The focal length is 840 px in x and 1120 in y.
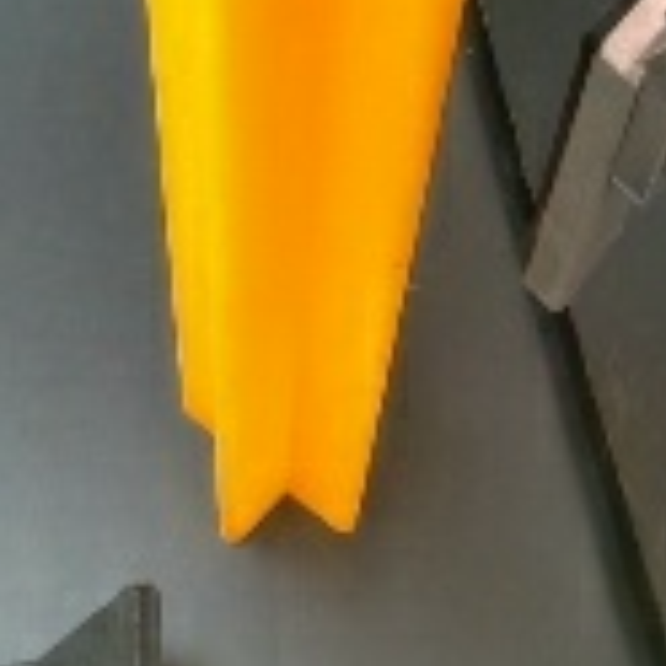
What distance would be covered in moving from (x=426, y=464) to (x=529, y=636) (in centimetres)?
4.1

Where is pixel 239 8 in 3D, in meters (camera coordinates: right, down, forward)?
(-0.012, -0.031, 0.104)

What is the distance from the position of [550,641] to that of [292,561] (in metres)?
0.066

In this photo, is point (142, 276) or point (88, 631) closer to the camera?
point (88, 631)

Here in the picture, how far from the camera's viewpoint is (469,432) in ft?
0.788

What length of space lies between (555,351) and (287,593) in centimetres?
9.6

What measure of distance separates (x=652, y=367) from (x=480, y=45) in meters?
0.117

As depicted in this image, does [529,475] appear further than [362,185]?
Yes

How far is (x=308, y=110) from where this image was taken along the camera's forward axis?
12.7 centimetres

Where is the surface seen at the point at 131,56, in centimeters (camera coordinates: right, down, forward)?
(-7.0, -7.2, 28.6)

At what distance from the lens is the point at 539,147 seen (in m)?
0.264

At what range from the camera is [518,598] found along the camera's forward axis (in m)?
0.222

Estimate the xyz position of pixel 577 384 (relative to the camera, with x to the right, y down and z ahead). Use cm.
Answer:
(7.1, 1.1, 24.9)

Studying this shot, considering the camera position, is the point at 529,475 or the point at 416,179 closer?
the point at 416,179

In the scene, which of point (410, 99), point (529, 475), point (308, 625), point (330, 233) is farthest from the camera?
point (529, 475)

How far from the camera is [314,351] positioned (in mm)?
175

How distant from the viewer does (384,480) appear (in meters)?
0.232

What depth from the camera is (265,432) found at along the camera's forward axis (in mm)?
192

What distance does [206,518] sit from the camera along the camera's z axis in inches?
8.79

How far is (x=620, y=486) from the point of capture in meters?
0.226

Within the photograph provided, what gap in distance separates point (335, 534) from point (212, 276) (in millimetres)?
94

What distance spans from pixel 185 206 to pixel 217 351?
2.5cm

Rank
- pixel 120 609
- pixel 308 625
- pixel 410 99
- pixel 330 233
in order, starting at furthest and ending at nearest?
pixel 308 625 > pixel 120 609 > pixel 330 233 > pixel 410 99
